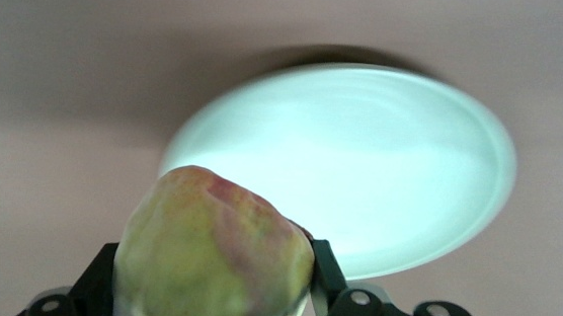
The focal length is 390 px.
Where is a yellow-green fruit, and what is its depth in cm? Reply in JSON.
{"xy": [214, 266], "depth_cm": 12.9}
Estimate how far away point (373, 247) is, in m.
0.32
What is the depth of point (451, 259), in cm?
35.7
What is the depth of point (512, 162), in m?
0.27
